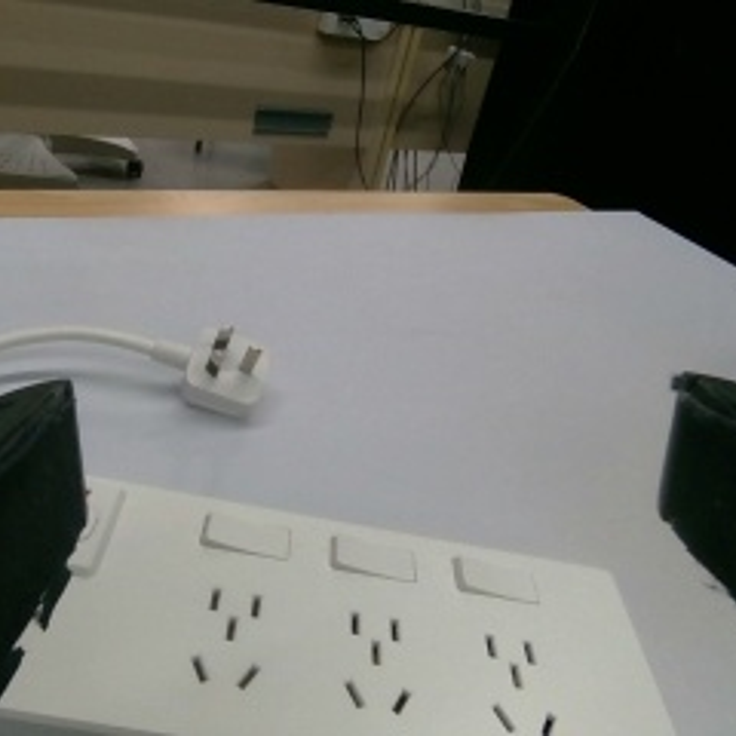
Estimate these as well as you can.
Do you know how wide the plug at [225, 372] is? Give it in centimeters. 3 centimeters
